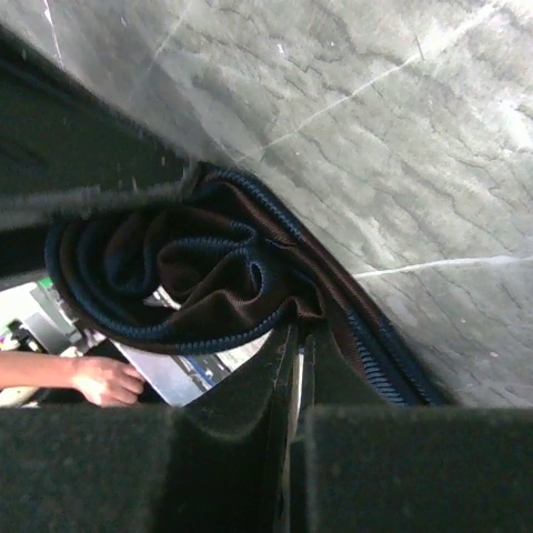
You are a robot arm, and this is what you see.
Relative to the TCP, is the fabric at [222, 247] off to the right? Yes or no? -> No.
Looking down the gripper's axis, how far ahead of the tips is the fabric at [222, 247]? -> 12mm.
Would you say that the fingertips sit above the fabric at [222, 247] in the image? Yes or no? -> No.
